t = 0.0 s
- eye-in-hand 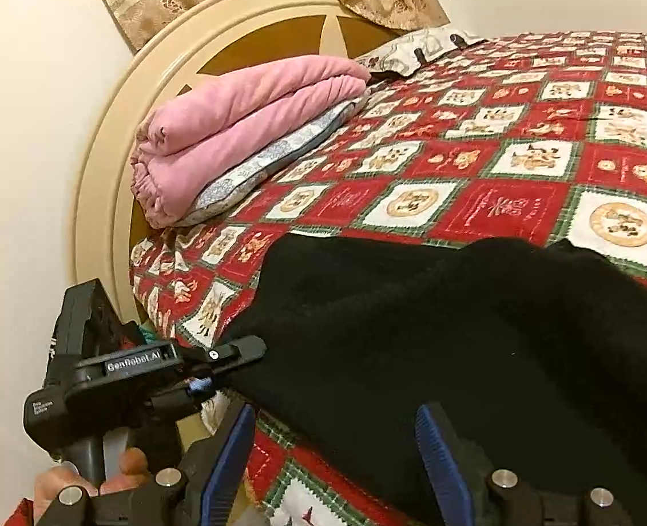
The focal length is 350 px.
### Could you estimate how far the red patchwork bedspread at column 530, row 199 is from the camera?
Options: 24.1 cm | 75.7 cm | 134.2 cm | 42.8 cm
24.1 cm

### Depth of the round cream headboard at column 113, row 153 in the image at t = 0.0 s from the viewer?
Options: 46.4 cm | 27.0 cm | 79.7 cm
79.7 cm

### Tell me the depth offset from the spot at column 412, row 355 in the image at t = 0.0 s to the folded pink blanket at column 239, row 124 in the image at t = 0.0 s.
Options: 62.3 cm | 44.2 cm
44.2 cm

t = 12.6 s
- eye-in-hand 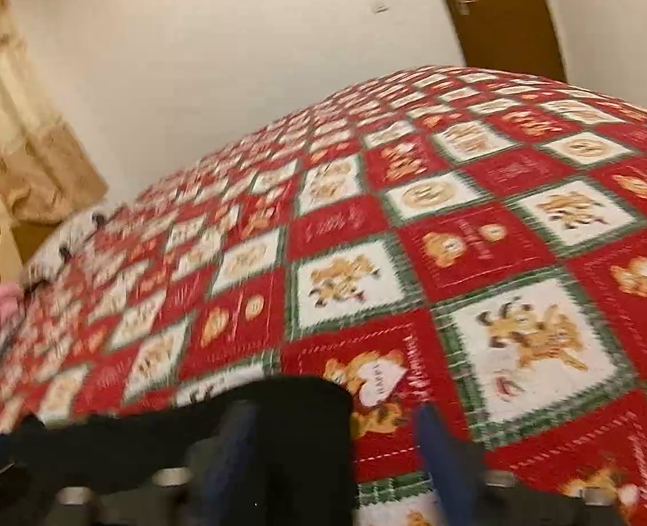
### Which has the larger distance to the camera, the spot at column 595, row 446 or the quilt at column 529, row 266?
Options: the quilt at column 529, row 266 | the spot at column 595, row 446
the quilt at column 529, row 266

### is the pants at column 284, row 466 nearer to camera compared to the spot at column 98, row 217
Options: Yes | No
Yes

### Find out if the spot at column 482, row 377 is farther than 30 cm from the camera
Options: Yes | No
No

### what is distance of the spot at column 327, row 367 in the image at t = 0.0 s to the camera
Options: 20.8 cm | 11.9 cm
20.8 cm

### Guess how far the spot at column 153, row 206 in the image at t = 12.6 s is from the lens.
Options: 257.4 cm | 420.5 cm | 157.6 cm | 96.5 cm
96.5 cm

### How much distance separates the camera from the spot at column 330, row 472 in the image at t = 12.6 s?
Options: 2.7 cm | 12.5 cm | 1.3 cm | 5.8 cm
12.5 cm

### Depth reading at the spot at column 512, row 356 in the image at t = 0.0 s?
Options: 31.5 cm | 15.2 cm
15.2 cm

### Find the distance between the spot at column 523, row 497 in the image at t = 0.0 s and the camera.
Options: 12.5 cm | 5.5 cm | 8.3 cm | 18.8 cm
5.5 cm

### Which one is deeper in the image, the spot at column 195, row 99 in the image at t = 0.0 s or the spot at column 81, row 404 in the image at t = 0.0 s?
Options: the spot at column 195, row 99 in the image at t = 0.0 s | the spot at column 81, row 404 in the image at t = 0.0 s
the spot at column 195, row 99 in the image at t = 0.0 s

